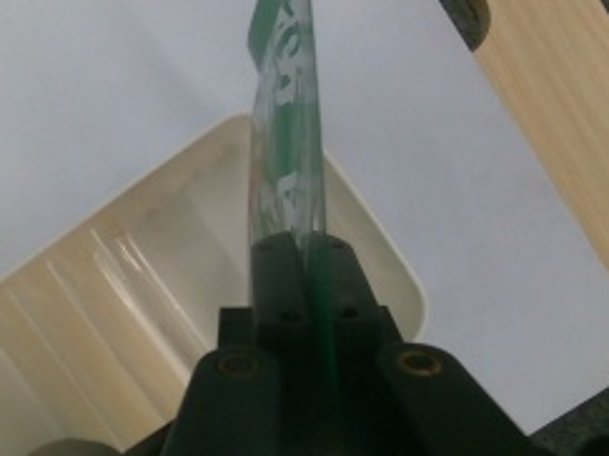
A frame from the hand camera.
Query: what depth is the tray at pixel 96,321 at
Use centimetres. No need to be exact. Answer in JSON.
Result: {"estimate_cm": 32}
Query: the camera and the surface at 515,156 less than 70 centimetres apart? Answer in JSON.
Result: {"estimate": true}
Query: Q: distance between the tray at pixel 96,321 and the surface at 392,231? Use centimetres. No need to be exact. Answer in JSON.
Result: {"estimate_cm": 19}
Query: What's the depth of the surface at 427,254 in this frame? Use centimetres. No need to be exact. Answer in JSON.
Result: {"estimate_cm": 34}
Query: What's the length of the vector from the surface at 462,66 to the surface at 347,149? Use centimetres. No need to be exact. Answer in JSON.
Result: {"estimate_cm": 8}
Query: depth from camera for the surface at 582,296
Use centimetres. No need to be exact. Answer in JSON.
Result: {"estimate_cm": 35}
